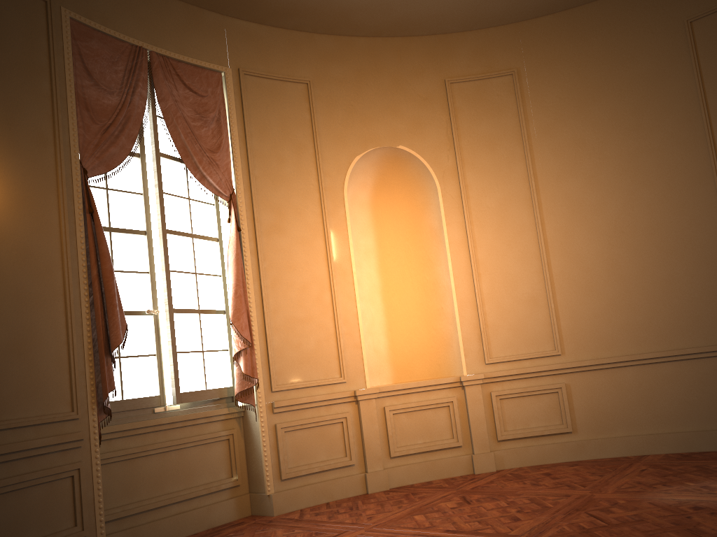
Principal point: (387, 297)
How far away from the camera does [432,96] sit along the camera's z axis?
610 cm

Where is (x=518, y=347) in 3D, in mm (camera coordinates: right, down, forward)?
(1231, 476, 5821)

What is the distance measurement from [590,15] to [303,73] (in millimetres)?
2800

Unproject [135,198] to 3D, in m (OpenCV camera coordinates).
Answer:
(-1.93, -0.75, 4.76)

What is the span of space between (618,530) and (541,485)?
1389 millimetres

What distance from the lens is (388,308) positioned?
619 cm

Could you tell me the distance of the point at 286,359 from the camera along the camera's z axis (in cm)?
522

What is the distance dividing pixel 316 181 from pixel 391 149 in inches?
34.5

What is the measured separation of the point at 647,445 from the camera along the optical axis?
550 centimetres

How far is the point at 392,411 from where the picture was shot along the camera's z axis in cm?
557

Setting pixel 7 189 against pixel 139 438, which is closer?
pixel 7 189

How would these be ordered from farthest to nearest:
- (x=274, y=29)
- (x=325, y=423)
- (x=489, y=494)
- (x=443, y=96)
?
(x=443, y=96)
(x=274, y=29)
(x=325, y=423)
(x=489, y=494)

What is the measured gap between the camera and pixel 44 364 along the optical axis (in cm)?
371

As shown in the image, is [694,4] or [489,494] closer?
[489,494]

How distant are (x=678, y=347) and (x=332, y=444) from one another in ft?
10.3

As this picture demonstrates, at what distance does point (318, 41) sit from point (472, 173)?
1921mm

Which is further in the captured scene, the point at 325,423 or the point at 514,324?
the point at 514,324

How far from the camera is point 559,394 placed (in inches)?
225

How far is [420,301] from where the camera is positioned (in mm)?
6198

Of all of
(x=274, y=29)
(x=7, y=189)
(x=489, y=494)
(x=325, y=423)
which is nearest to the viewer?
(x=7, y=189)

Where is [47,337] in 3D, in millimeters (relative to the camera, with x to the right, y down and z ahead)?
(-2057, 244, 3765)

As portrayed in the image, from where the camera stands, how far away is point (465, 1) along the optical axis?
5.68 m

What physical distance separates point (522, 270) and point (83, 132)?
385 cm
